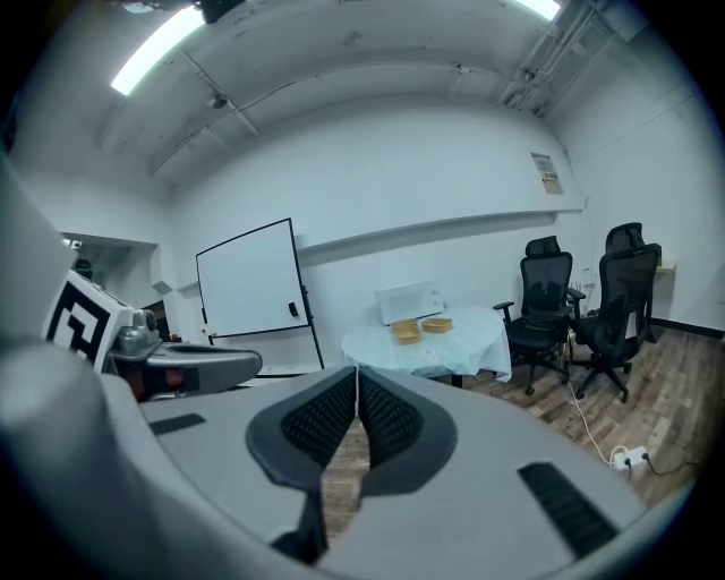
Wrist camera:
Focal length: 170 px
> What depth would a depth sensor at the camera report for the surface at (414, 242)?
1.51 meters.
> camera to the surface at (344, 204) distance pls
1.40 meters.
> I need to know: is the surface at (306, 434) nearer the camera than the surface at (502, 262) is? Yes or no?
Yes.
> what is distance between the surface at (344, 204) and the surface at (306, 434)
1.55 meters.
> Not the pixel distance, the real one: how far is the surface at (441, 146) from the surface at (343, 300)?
1.78 meters.
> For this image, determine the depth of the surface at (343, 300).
1.59 meters.
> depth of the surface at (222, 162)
1.49 meters.
